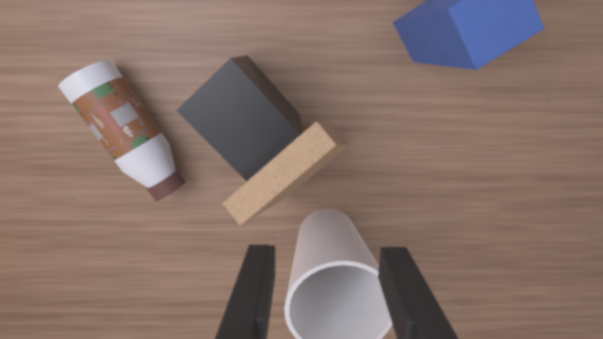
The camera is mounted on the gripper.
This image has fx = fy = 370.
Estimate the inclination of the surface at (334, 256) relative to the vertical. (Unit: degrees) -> 6
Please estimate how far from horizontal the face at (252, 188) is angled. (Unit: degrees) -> 19
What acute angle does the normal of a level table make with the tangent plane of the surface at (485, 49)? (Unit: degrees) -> 90
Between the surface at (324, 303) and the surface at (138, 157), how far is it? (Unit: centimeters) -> 19
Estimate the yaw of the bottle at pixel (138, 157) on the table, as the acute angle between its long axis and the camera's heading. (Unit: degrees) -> 25
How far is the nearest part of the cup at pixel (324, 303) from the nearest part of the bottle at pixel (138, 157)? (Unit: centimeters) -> 11
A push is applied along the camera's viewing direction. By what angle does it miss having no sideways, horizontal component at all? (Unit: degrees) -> 18
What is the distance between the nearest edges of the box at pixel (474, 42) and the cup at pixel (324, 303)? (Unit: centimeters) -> 14
